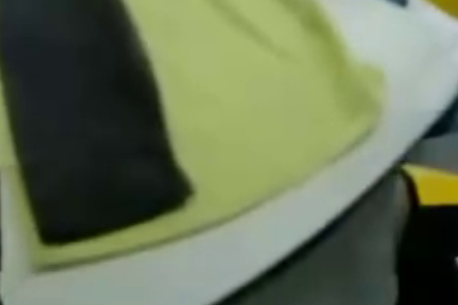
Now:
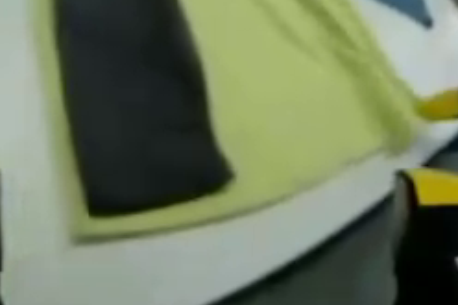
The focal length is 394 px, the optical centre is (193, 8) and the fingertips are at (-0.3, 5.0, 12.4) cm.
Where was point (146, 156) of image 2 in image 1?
[98, 179]
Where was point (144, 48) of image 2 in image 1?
[92, 66]
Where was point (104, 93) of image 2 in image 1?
[50, 116]
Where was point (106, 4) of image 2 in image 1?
[50, 20]
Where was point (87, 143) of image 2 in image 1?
[36, 171]
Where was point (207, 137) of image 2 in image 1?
[164, 154]
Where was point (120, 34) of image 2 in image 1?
[67, 52]
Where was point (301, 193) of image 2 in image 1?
[265, 203]
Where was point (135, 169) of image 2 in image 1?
[88, 193]
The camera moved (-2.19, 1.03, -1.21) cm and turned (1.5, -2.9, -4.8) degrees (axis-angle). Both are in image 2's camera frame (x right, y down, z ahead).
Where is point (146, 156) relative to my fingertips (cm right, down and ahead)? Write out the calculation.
In image 1: (98, 179)
Lens distortion: too large to triangulate
Estimated depth ≈ 19.4 cm
Right of the camera ≈ -2.4 cm
Down from the camera ≈ 7.7 cm
From the fingertips = (right, down, depth) - fingertips = (-2.4, 7.7, 19.4) - (-0.3, 5.0, 12.4) = (-2.1, 2.7, 7.0) cm
Is that point where the fingertips would close? no
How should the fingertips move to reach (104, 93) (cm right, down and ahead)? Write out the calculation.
In image 1: (50, 116)
Lens distortion: too large to triangulate
Estimated depth ≈ 20.7 cm
Right of the camera ≈ -4.9 cm
Down from the camera ≈ 4.6 cm
From the fingertips = (right, down, depth) - fingertips = (-4.9, 4.6, 20.7) - (-0.3, 5.0, 12.4) = (-4.6, -0.4, 8.3) cm
Is that point where the fingertips would close? no
